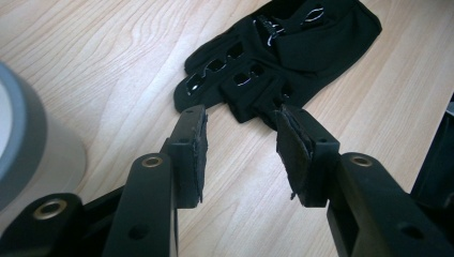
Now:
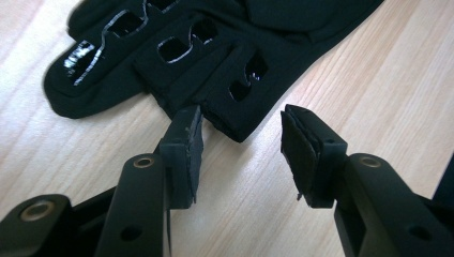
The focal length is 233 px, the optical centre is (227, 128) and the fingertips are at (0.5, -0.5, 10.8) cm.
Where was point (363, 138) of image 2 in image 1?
[358, 140]
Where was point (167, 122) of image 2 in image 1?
[234, 121]
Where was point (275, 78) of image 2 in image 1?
[298, 97]
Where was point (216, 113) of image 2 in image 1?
[265, 114]
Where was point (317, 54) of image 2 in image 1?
[322, 85]
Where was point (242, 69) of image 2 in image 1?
[279, 91]
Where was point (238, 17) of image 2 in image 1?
[275, 63]
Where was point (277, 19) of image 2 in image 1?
[297, 64]
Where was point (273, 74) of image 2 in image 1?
[296, 95]
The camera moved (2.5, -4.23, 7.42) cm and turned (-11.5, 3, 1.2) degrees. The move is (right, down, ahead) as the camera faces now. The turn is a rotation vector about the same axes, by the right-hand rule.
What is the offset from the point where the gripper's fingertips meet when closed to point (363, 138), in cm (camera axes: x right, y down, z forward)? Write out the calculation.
In image 1: (358, 140)
Lens distortion: small
Without the rotation = (358, 140) rotated by (11.5, -3, -1.2) degrees = (343, 91)
Shift in y = 91 - 138 = -47 px
Pixels from centre = 91 - 128 = -37 px
Depth = (focal length * move down - pixels from centre * move ahead) / shift = (233 * (-4.23) - (-37) * 7.42) / (-47) = (-985.59 - (-274.54)) / (-47) = -711.05 / (-47) = 15.1 cm
Right of the camera = (x - centre x) * depth / focal length = (363 - 227) * 15.1 / 233 = 8.8 cm
Down from the camera = (y - centre y) * depth / focal length = (138 - 128) * 15.1 / 233 = 0.6 cm
Offset = (right, down, depth) - fingertips = (8.8, 0.6, 15.1) - (0.5, -0.5, 10.8) = (8.3, 1.1, 4.3) cm
Would the fingertips close on that exact spot? no
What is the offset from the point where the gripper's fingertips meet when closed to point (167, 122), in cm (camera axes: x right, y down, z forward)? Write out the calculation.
In image 1: (234, 121)
Lens distortion: small
Without the rotation = (234, 121) rotated by (11.5, -3, -1.2) degrees = (221, 73)
Shift in x = 221 - 167 = 54 px
Pixels from centre = 221 - 227 = -6 px
Depth = (focal length * move right - pixels from centre * move ahead) / shift = (233 * 2.5 - (-6) * 7.42) / 54 = (582.5 - (-44.52)) / 54 = 627.02 / 54 = 11.6 cm
Right of the camera = (x - centre x) * depth / focal length = (167 - 227) * 11.6 / 233 = -3.0 cm
Down from the camera = (y - centre y) * depth / focal length = (122 - 128) * 11.6 / 233 = -0.3 cm
Offset = (right, down, depth) - fingertips = (-3.0, -0.3, 11.6) - (0.5, -0.5, 10.8) = (-3.5, 0.2, 0.8) cm
Would the fingertips close on that exact spot? maybe
